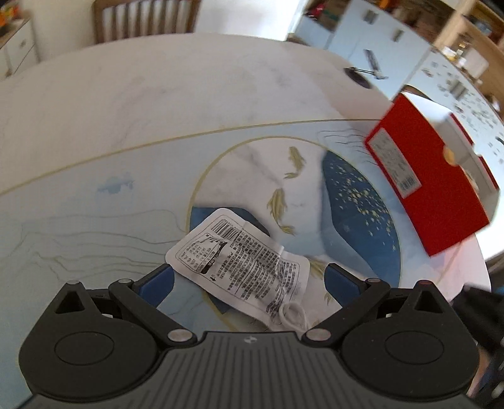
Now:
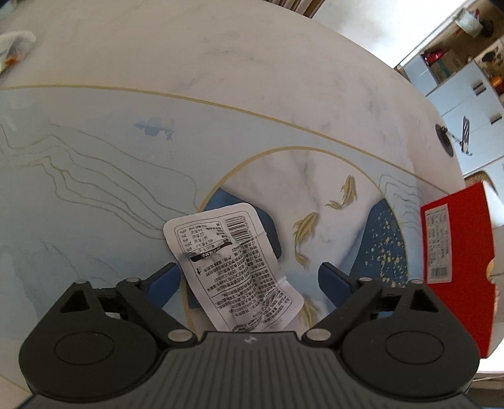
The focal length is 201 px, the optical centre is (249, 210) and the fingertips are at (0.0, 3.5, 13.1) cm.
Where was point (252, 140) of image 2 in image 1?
[199, 158]
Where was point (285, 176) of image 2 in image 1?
[239, 172]
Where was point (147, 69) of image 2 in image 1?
[83, 139]
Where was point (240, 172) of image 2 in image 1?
[202, 187]
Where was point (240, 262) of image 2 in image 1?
[241, 253]
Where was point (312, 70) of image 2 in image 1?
[218, 77]
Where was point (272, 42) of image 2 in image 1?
[174, 68]
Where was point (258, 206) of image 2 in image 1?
[231, 206]
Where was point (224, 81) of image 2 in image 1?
[152, 120]
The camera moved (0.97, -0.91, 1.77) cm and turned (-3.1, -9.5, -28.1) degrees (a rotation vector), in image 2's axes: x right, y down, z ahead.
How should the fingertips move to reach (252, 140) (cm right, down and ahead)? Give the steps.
In image 1: (199, 158)
Lens distortion: too large to triangulate
Estimated depth: about 15.0 cm
Right of the camera: about 0.2 cm
Down from the camera: about -5.5 cm
From the fingertips = (right, down, depth) - fingertips = (0.2, -5.5, 15.0) - (0.0, 3.5, 13.1) = (0.2, -9.0, 1.9) cm
Between the fingers? no
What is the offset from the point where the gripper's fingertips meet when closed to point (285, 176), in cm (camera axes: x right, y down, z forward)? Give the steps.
In image 1: (239, 172)
Lens distortion: small
Without the rotation = (239, 172) rotated by (3.1, 9.5, 28.1) degrees = (294, 168)
Parallax in x = 294 - 285 = 9 px, too small to triangulate
Estimated depth: about 15.1 cm
Right of the camera = (x - centre x) * depth / focal length = (285 - 249) * 15.1 / 201 = 2.7 cm
Down from the camera = (y - centre y) * depth / focal length = (176 - 210) * 15.1 / 201 = -2.6 cm
From the fingertips = (right, down, depth) - fingertips = (2.7, -2.6, 15.1) - (0.0, 3.5, 13.1) = (2.7, -6.1, 2.0) cm
Between the fingers? no
